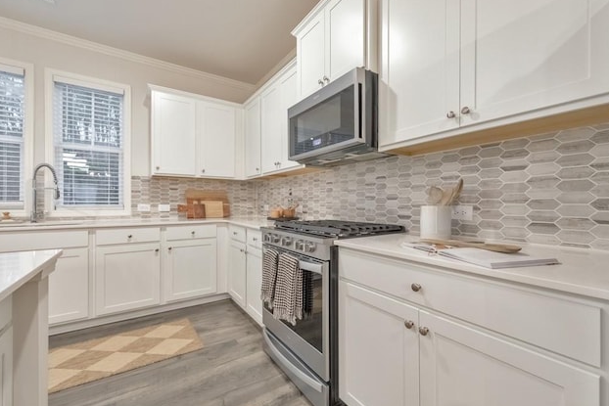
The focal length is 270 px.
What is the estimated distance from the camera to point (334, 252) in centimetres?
143

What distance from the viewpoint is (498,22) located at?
1.04m

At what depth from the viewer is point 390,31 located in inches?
57.5

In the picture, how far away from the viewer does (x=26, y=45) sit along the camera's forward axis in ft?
8.49

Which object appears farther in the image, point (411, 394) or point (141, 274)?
point (141, 274)

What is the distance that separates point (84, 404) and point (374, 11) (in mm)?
2785

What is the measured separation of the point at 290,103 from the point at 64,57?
245 cm

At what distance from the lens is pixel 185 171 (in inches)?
121

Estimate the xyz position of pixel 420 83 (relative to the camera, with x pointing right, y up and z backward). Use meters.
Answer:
(0.57, 0.59, -1.32)

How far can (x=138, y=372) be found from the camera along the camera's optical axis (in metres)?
1.81

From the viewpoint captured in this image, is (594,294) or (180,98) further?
(180,98)

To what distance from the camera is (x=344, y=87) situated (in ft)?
5.17

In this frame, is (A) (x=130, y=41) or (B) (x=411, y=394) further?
(A) (x=130, y=41)

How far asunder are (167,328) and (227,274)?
789mm

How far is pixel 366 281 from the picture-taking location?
49.8 inches

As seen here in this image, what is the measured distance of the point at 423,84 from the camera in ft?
4.30

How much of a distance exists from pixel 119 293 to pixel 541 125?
328 centimetres

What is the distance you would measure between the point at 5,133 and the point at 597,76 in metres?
4.11

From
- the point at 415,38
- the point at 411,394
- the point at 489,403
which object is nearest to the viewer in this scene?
the point at 489,403

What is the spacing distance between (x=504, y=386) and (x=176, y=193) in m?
3.37

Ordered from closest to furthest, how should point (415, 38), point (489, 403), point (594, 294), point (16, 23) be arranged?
point (594, 294)
point (489, 403)
point (415, 38)
point (16, 23)

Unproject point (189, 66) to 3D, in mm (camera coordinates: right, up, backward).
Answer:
(-1434, 1707, -3331)

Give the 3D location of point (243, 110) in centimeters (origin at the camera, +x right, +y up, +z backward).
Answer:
(-78, 118, -339)
